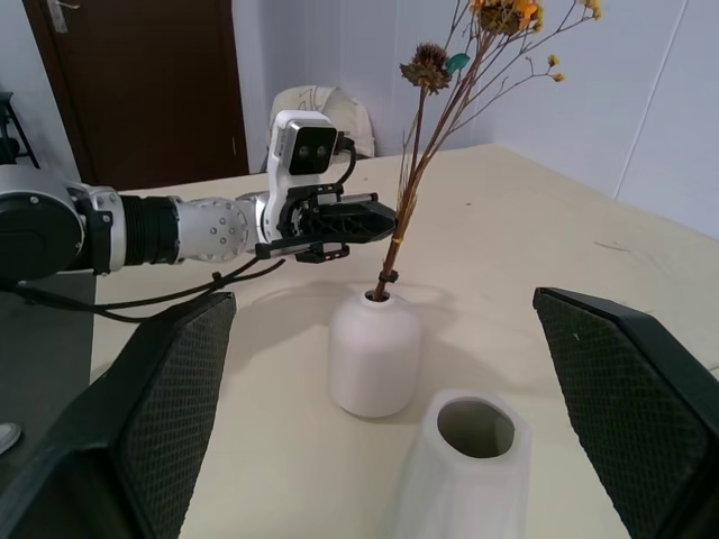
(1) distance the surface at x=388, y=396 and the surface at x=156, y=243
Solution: around 21.4cm
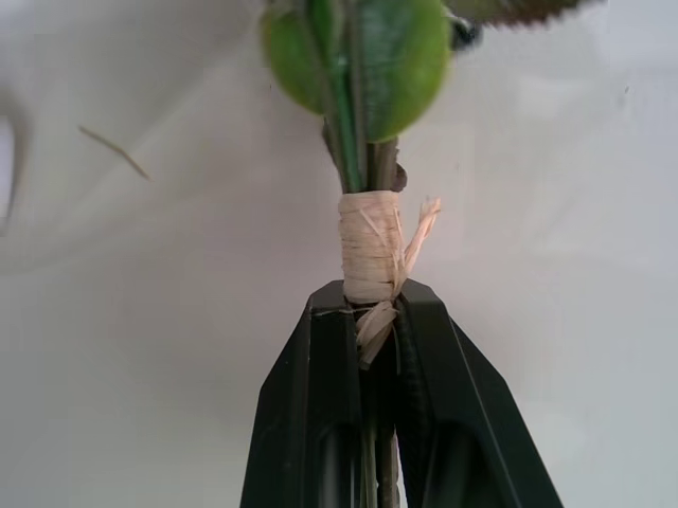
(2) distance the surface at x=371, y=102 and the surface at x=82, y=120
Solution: around 11.1cm
